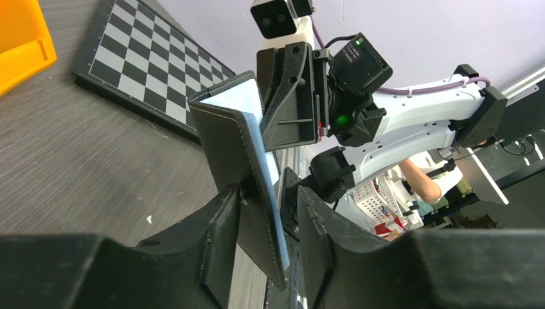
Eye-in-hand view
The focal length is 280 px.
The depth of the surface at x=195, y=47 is 62.7 centimeters.
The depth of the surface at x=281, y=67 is 27.6 centimeters.
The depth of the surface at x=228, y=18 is 68.9 centimeters.
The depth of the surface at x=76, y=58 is 36.6 centimeters.
